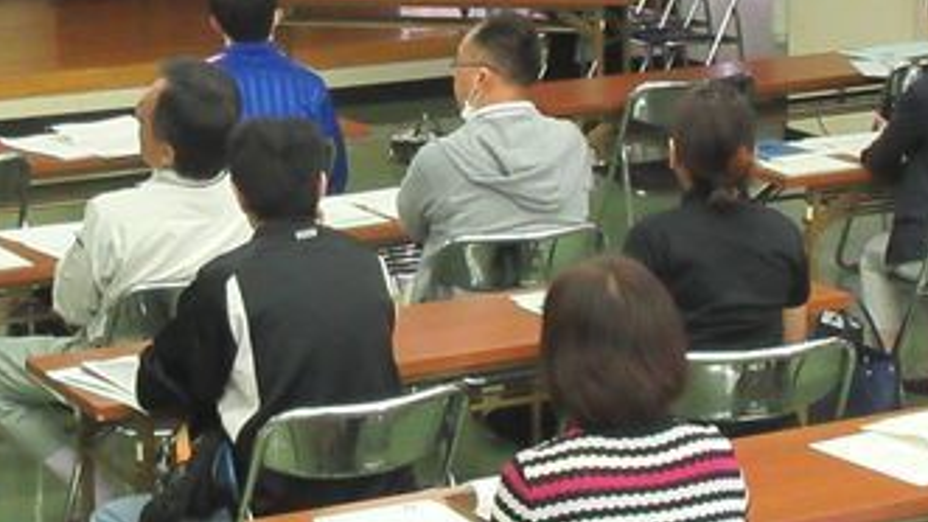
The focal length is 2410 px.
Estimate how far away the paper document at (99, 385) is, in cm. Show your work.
Endpoints: (45, 375), (138, 374)
True size ~ 17.9 cm
Size in pixels = sqrt((138 - 45)**2 + (375 - 374)**2) = 93 px
Distance from the camera = focal length * true size / size in pixels = 2410 * 17.9 / 93 = 463.9 cm
